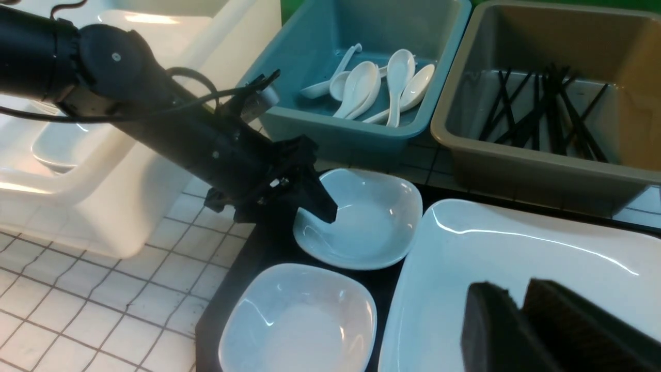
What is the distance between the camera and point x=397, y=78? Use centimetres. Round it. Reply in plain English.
The depth is 65 cm.

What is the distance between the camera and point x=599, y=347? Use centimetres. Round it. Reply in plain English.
The depth is 8 cm.

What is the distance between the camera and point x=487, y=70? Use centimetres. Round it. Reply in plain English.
The depth is 68 cm.

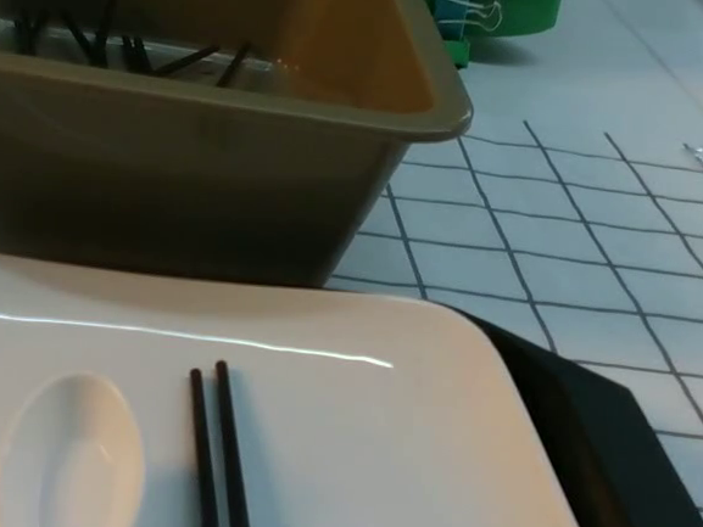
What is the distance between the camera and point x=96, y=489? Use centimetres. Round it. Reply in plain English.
The depth is 32 cm.

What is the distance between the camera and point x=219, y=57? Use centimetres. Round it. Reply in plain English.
The depth is 64 cm.

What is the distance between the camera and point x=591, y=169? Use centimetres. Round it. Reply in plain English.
The depth is 63 cm.

